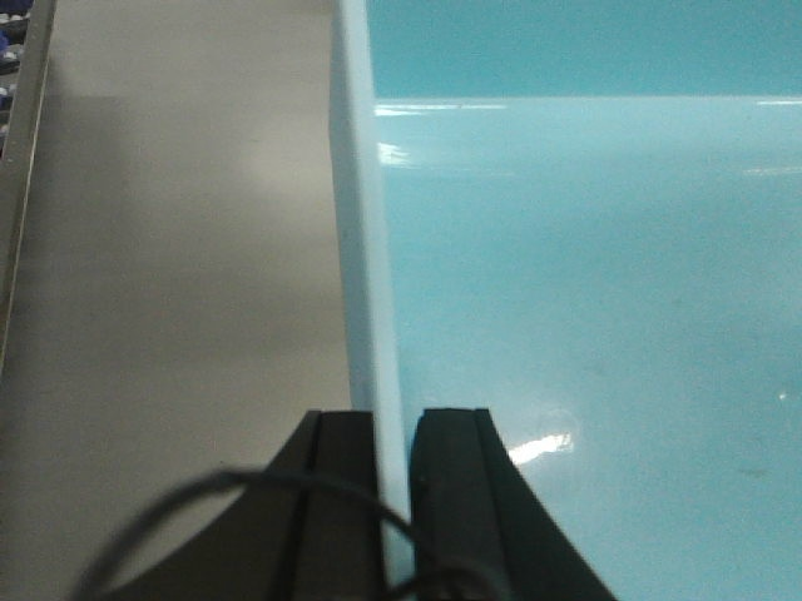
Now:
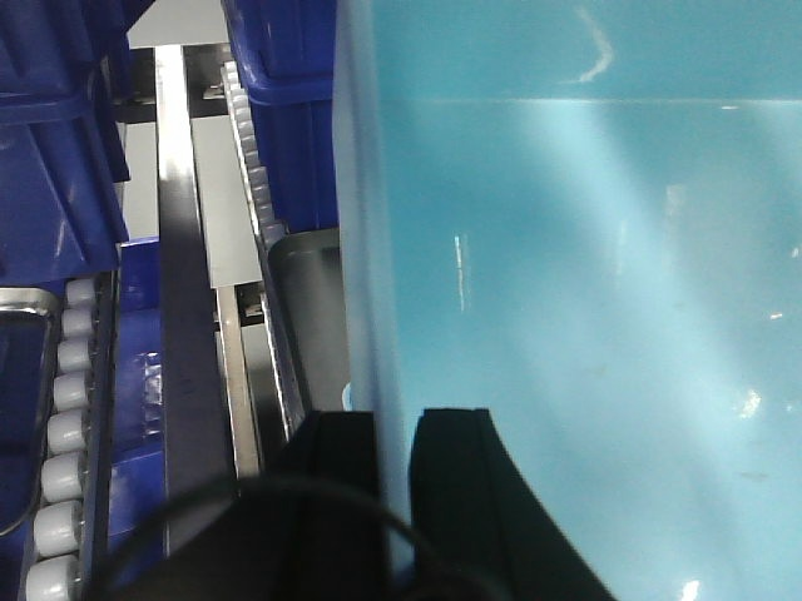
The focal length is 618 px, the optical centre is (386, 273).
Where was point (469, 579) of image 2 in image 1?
[469, 568]
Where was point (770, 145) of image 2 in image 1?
[769, 141]
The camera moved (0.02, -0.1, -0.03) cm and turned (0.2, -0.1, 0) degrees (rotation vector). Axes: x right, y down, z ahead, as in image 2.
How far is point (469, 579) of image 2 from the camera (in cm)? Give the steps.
Match in image 1: (469, 568)
Lens distortion: small
Without the rotation = (469, 568) rotated by (-0.2, 0.1, 0) degrees = (470, 571)
Shift in y = 571 - 579 = -8 px, too small to triangulate
Depth by eye: about 7.4 cm
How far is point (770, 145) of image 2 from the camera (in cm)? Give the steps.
Match in image 1: (769, 141)
Lens distortion: small
Without the rotation = (769, 141) rotated by (-0.2, 0.1, 0) degrees = (770, 143)
Shift in y = 143 - 145 = -2 px, too small to triangulate
Depth by eye: about 23.7 cm
